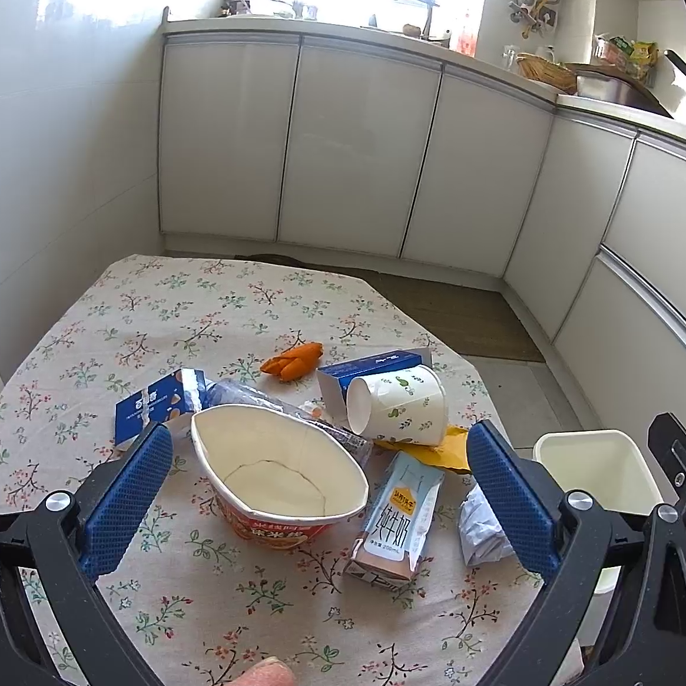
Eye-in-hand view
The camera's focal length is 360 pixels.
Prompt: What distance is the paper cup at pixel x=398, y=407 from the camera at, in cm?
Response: Approximately 30.1 centimetres.

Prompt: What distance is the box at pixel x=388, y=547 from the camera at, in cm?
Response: Approximately 23.9 centimetres.

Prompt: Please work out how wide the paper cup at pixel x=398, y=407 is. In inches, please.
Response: Approximately 2.5 inches.

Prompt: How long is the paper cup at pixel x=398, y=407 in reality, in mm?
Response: Approximately 93 millimetres.

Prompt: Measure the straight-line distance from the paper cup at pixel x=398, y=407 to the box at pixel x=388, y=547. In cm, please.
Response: Approximately 12.0 centimetres.

